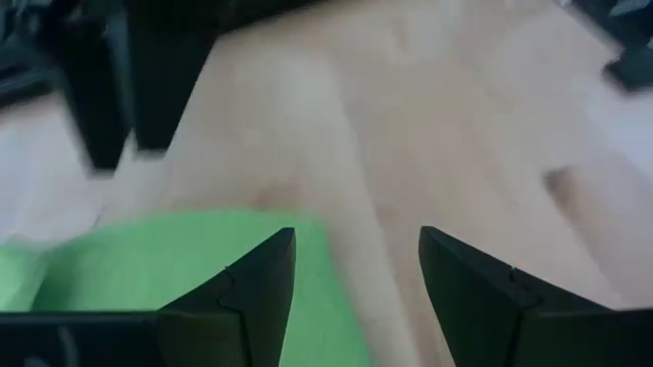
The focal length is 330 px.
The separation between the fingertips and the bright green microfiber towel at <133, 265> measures 17.0cm.
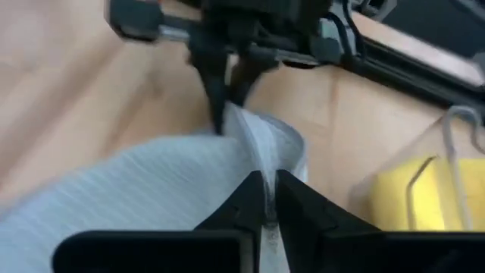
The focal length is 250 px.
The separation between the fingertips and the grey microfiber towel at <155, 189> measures 10.3cm.
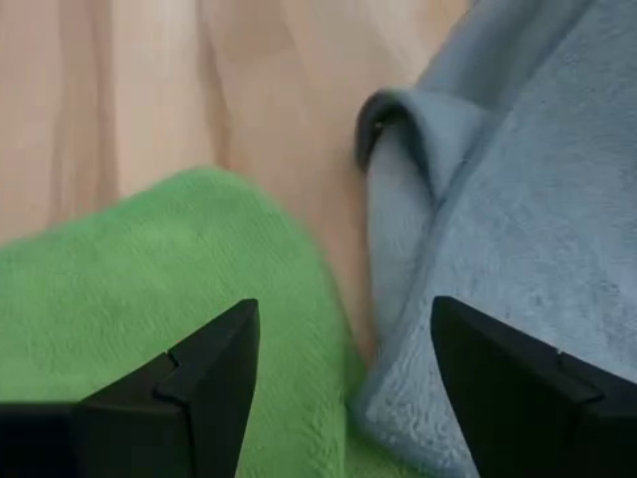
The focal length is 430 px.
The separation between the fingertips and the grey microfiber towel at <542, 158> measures 11.9cm.
